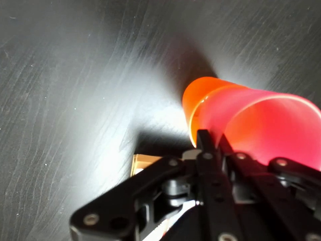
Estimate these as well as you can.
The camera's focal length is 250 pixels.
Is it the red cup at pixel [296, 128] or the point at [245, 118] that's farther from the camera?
point at [245, 118]

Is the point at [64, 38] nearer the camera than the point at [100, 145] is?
yes

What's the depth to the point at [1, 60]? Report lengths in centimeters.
26.2

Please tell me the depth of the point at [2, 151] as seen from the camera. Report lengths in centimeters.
30.1

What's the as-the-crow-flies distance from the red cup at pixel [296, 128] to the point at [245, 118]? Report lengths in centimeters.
5.6

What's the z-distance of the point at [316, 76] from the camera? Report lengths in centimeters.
31.3

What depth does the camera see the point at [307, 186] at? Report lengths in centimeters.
10.5

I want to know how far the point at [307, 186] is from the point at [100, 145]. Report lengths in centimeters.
25.2

